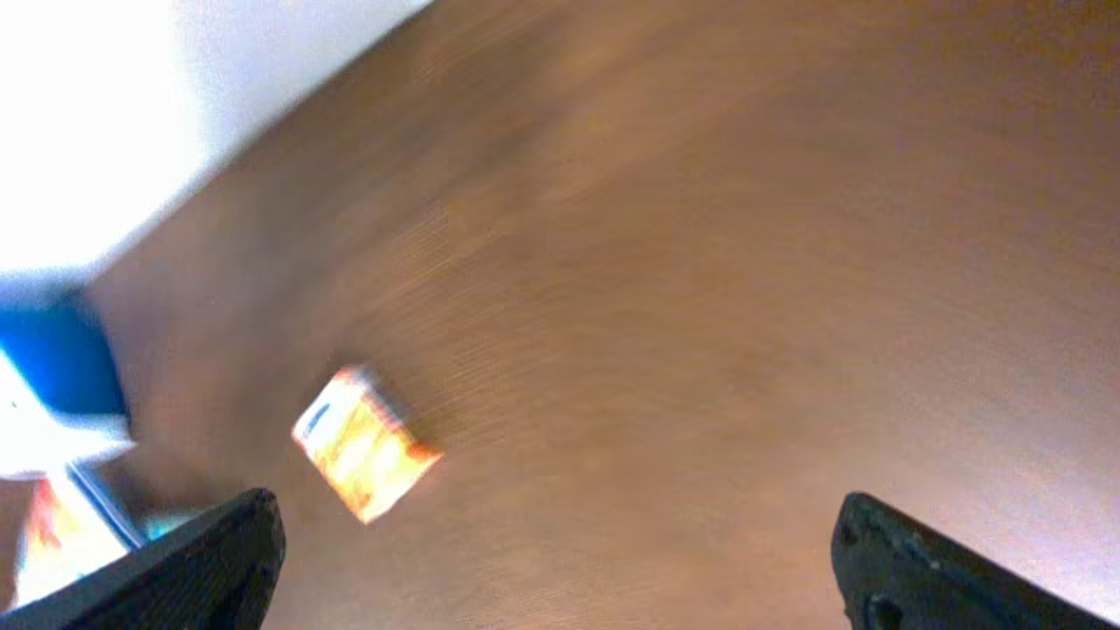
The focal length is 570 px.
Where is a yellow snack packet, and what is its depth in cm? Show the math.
Position in the image: (356, 440)
Opposite edges: (320, 394), (405, 492)
Size in pixels = √((405 − 320)² + (492 − 394)²) = 130 px
True size ≈ 8.1 cm
Distance from the camera = focal length × true size / size in pixels = 570 × 8.1 / 130 = 35.5 cm
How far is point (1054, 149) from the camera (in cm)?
23.1
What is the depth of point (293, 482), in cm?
37.1
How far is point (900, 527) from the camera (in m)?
0.08
